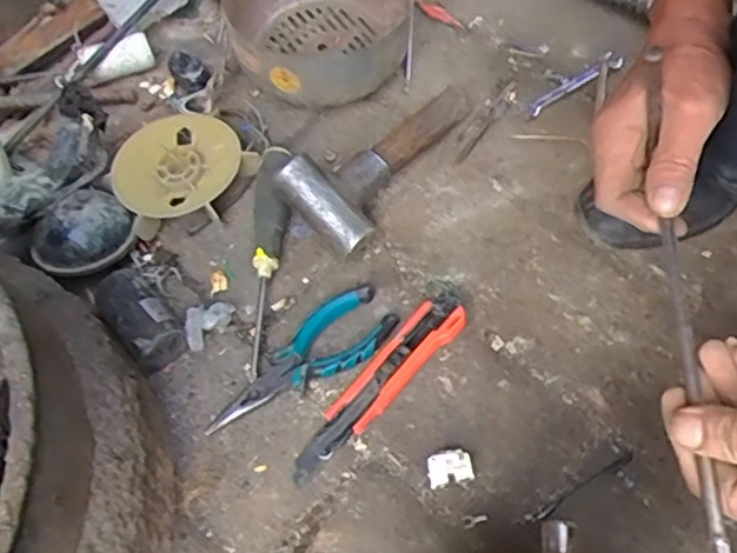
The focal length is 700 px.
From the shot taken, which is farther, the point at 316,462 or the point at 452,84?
the point at 452,84

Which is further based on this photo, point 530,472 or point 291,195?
point 291,195

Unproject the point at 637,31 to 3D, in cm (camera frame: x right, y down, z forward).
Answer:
(26.5, -24.1, 68.4)

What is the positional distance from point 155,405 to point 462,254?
0.897 feet

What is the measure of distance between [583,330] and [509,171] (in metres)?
0.164

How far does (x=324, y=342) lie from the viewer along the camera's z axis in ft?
1.814

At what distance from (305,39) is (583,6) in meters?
0.288

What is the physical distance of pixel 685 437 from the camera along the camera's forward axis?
35.4cm

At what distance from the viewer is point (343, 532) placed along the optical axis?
0.482 metres

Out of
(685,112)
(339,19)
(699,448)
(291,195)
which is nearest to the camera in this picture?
(699,448)

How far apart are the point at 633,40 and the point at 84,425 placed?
598mm

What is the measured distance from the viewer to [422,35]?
716 millimetres

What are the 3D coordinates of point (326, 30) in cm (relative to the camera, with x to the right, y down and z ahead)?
(-4.3, -25.4, 71.6)

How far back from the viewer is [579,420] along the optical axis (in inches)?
20.20

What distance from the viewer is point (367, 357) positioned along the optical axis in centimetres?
53.3

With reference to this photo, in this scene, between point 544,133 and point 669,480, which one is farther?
point 544,133

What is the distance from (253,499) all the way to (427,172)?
318 millimetres

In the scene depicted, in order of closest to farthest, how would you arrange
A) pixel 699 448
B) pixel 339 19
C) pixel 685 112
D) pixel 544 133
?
pixel 699 448 < pixel 685 112 < pixel 544 133 < pixel 339 19

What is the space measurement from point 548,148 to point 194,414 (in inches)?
15.17

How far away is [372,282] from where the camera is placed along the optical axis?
22.67 inches

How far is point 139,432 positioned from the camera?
1.538 ft

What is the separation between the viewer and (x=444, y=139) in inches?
25.26

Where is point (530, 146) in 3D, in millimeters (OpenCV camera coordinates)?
(149, -120, 639)
